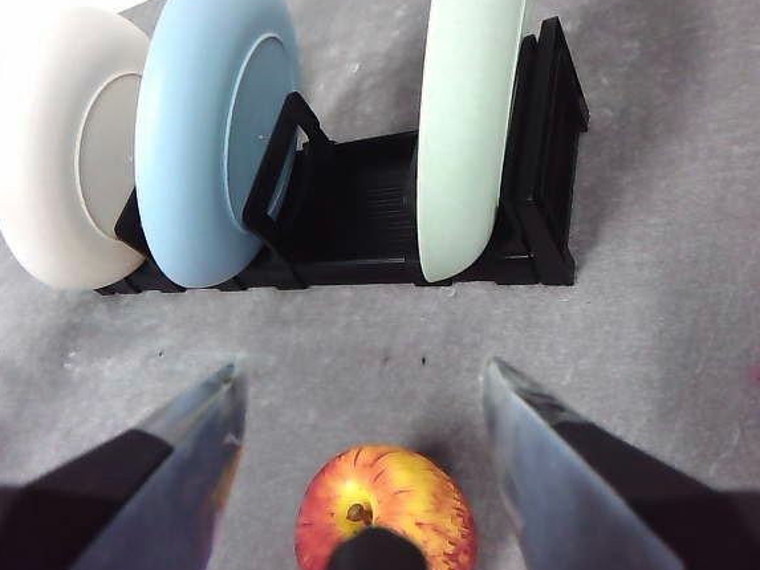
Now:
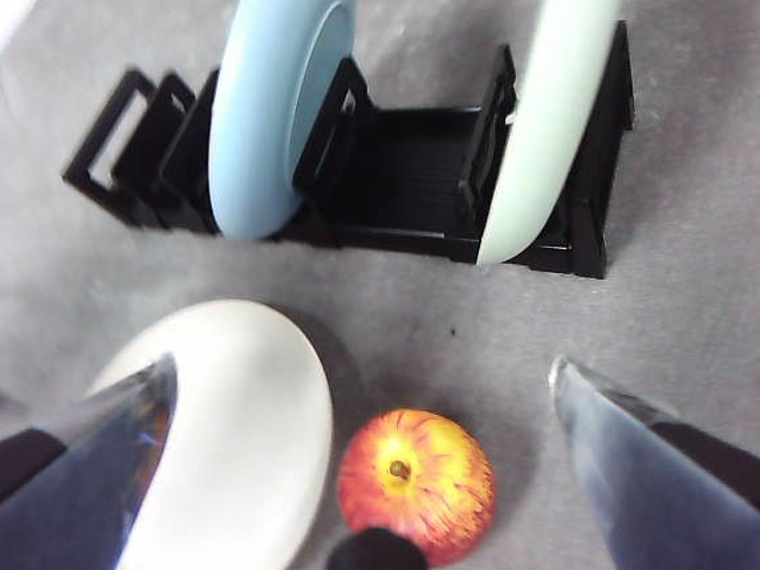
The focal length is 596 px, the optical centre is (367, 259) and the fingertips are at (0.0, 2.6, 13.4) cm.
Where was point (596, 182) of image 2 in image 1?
[541, 181]
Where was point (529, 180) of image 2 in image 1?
[449, 175]
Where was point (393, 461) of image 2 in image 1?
[351, 505]
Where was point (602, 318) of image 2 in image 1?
[576, 327]
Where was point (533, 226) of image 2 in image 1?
[476, 229]
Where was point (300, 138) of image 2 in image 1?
[245, 176]
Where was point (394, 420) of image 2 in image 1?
[351, 459]
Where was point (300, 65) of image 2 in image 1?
[227, 98]
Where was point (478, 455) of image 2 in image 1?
[446, 488]
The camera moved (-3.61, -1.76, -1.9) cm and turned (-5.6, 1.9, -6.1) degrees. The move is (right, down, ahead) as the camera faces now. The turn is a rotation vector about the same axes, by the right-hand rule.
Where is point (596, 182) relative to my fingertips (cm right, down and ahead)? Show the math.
In image 1: (541, 181)
Lens distortion: small
With the camera's turn undone = (541, 181) rotated by (5.6, -1.9, 6.1) degrees = (533, 140)
Disparity in x = 533 − 596 = -63 px
Pixels from centre = 533 − 367 = 166 px
Depth = (focal length × move right − pixels from centre × move ahead) / disparity = (596 × (-3.61) − 166 × (-1.9)) / (-63) = (-2151.56 − (-315.4)) / (-63) = -1836.16 / (-63) = 29.1 cm
Right of the camera = (x − centre x) × depth / focal length = (596 − 367) × 29.1 / 596 = 11.2 cm
Down from the camera = (y − centre y) × depth / focal length = (182 − 259) × 29.1 / 596 = -3.8 cm
Offset = (right, down, depth) − fingertips = (11.2, -3.8, 29.1) − (0.0, 2.6, 13.4) = (11.2, -6.4, 15.7) cm
Between the fingers? no
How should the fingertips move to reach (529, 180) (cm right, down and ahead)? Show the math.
In image 1: (449, 175)
Lens distortion: small
With the camera's turn undone = (449, 175) rotated by (5.6, -1.9, 6.1) degrees = (442, 124)
Disparity in x = 442 − 529 = -87 px
Pixels from centre = 442 − 367 = 75 px
Depth = (focal length × move right − pixels from centre × move ahead) / disparity = (596 × (-3.61) − 75 × (-1.9)) / (-87) = (-2151.56 − (-142.5)) / (-87) = -2009.06 / (-87) = 23.1 cm
Right of the camera = (x − centre x) × depth / focal length = (529 − 367) × 23.1 / 596 = 6.3 cm
Down from the camera = (y − centre y) × depth / focal length = (180 − 259) × 23.1 / 596 = -3.1 cm
Offset = (right, down, depth) − fingertips = (6.3, -3.1, 23.1) − (0.0, 2.6, 13.4) = (6.3, -5.7, 9.7) cm
Between the fingers? no
